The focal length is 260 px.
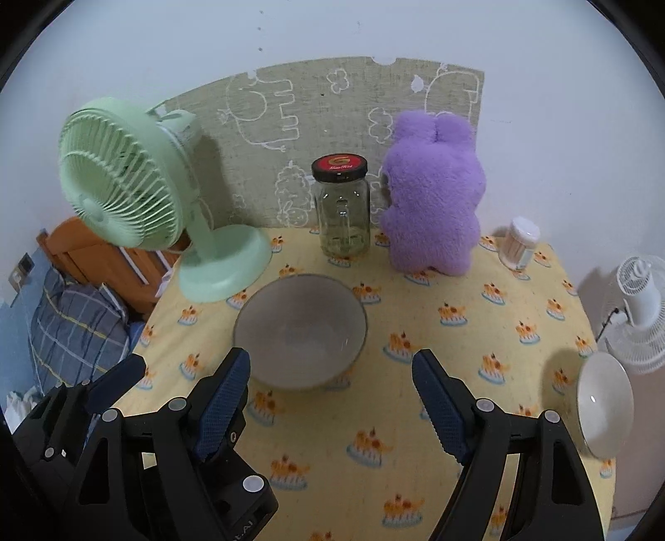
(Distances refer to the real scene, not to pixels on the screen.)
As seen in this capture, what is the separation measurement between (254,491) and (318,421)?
7.66 inches

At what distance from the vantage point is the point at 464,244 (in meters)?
0.292

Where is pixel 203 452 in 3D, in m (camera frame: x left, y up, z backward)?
(0.041, -0.054, -0.062)

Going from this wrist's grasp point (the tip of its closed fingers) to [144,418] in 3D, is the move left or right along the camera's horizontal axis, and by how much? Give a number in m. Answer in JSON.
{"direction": "left", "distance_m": 0.069}

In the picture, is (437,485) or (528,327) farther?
(528,327)

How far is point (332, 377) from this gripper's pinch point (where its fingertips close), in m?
0.076

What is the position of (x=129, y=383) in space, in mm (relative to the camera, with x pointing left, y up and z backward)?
(131, -64, -119)

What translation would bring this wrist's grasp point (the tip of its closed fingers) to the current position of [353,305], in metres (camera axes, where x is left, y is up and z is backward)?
(-0.020, 0.017, -0.115)

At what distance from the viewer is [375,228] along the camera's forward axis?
0.425 meters

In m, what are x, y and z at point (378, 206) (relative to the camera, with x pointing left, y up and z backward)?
(-0.079, 0.130, -0.404)

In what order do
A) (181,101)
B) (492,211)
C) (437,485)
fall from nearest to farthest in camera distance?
1. (437,485)
2. (181,101)
3. (492,211)

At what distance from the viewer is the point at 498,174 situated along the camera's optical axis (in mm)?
317

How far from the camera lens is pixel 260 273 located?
0.376m

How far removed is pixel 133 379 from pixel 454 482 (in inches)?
11.17

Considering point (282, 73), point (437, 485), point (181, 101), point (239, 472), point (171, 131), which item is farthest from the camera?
point (181, 101)

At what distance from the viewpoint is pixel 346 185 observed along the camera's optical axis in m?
0.291

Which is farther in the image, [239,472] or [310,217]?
[310,217]

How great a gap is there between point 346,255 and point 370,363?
0.550ft

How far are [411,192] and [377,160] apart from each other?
9.6 cm

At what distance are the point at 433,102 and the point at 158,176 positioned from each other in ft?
1.119

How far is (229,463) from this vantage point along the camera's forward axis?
68 mm

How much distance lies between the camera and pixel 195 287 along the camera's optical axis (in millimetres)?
356

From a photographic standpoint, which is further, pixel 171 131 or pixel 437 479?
pixel 171 131

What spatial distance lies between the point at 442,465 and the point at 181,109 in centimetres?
58.9

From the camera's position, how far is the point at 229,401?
0.289 ft

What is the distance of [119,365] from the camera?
0.374 ft

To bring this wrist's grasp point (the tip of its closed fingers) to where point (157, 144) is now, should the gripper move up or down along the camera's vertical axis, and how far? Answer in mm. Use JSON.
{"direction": "up", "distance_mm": 157}
